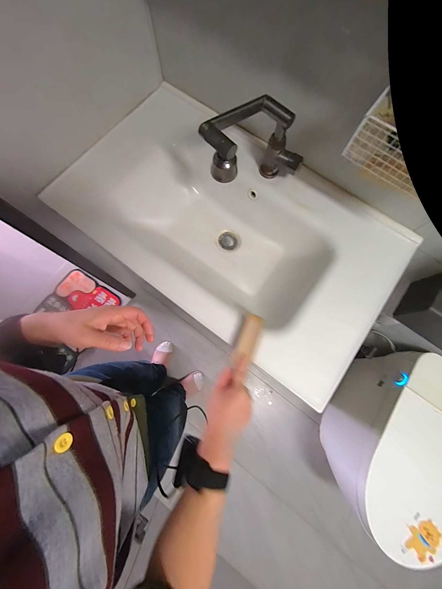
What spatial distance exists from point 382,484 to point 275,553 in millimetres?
723

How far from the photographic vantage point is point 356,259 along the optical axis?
541 mm

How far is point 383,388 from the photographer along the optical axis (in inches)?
35.32

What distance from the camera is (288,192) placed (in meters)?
0.566

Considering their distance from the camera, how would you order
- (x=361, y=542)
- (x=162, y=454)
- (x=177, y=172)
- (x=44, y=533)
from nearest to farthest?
(x=44, y=533) < (x=162, y=454) < (x=177, y=172) < (x=361, y=542)

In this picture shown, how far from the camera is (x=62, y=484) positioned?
18.5 centimetres

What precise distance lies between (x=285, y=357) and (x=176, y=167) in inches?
22.97

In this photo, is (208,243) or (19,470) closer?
(19,470)

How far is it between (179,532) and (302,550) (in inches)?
49.33

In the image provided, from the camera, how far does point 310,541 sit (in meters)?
1.053

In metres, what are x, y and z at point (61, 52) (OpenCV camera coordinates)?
(-0.394, -0.599, 0.550)

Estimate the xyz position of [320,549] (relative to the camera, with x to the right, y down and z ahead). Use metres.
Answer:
(0.458, 1.180, 1.027)

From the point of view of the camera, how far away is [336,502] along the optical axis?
1070 millimetres

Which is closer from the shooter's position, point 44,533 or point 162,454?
point 44,533

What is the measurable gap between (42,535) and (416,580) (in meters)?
1.843

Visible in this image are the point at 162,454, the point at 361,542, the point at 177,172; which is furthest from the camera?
the point at 361,542

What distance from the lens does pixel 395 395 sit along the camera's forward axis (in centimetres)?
82.4

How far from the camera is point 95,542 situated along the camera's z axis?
0.582 feet

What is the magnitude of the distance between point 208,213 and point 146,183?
0.635 feet

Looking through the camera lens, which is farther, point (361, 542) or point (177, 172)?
point (361, 542)

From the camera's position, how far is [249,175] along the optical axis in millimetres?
597

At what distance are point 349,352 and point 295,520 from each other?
117.4 cm

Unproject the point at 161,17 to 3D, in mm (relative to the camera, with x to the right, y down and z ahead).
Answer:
(-153, -718, 577)
